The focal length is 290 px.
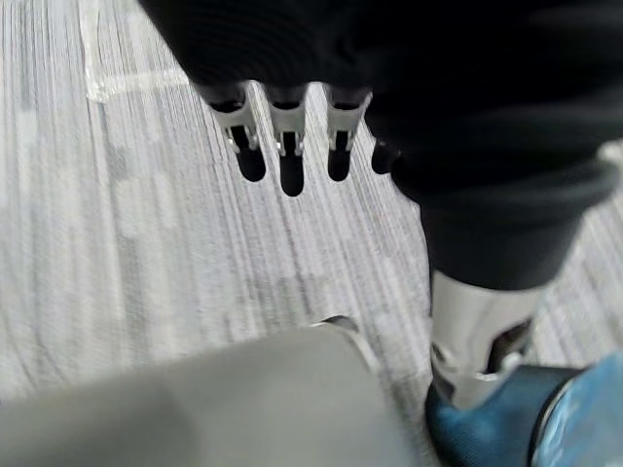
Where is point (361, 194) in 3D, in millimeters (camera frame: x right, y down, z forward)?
(78, -92, 555)

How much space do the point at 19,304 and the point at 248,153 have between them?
51.2 cm

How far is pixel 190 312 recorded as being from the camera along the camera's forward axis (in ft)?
1.52

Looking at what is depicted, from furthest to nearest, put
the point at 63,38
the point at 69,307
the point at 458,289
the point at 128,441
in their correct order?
the point at 63,38 > the point at 69,307 > the point at 128,441 > the point at 458,289

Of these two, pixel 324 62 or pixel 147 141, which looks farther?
pixel 147 141

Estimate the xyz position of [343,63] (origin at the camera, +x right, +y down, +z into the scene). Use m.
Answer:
(0.005, -0.039, 0.064)

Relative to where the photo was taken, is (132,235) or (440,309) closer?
(440,309)

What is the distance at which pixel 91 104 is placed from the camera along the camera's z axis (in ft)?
1.74

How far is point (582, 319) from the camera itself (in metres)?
0.55

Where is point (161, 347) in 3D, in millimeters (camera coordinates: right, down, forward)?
(-241, 159, 445)

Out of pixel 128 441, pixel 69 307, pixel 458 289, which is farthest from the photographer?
pixel 69 307

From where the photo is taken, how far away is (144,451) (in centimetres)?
12.0

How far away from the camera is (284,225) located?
52.0 cm

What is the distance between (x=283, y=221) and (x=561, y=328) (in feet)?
1.76

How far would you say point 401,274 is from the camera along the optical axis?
0.52 m

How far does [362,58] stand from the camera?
0.181 feet

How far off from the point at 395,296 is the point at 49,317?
54.0cm

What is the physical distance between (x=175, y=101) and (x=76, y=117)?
0.559ft

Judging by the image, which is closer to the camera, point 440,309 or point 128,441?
point 440,309

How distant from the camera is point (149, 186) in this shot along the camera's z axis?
0.51 meters

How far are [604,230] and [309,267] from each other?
617 mm

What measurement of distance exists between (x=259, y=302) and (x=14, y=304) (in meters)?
0.36

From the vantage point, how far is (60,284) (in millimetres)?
449
